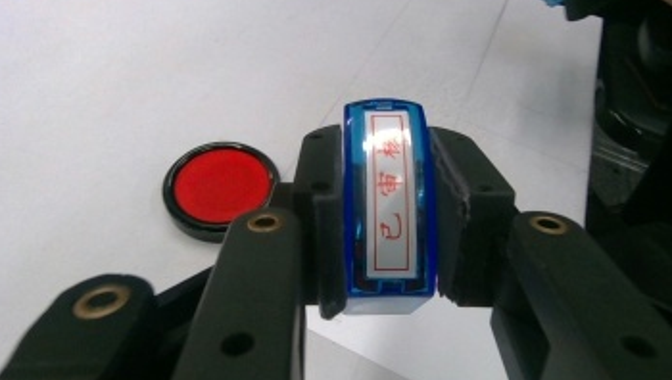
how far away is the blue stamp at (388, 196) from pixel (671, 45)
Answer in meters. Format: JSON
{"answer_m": 0.324}
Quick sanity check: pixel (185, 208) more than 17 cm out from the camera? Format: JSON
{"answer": true}
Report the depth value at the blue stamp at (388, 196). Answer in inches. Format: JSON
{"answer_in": 4.0}
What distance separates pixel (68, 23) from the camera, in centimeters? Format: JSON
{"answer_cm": 34.9}
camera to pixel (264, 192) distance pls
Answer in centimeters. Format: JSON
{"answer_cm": 25.4}
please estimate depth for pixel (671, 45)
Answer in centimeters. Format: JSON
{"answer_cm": 29.7}
